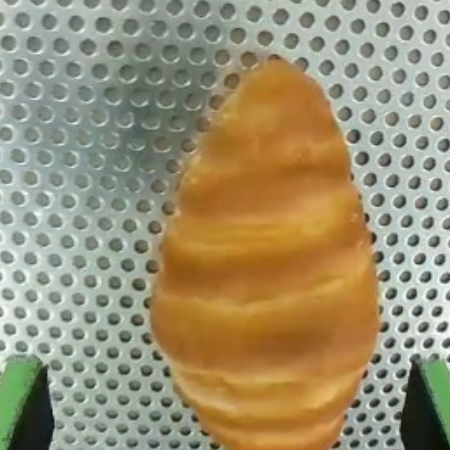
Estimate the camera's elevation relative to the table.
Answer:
Approx. 191 millimeters.
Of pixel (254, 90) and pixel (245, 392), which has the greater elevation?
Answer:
Pixel (245, 392).
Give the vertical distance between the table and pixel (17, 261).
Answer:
Approx. 0 millimeters.
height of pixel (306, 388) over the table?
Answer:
Approx. 49 millimeters.
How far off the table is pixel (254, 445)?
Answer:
Approx. 37 millimeters.
